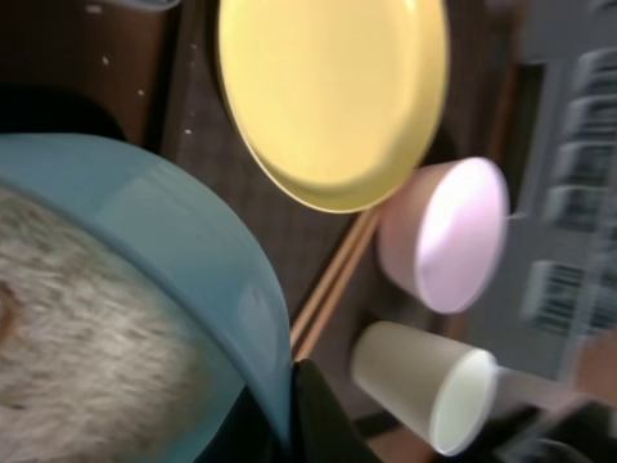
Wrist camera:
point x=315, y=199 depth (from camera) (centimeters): 26.2
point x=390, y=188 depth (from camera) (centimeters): 29.5
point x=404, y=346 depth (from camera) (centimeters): 30.7
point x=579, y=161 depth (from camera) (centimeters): 38.5
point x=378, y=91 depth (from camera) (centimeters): 29.6
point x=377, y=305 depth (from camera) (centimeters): 34.6
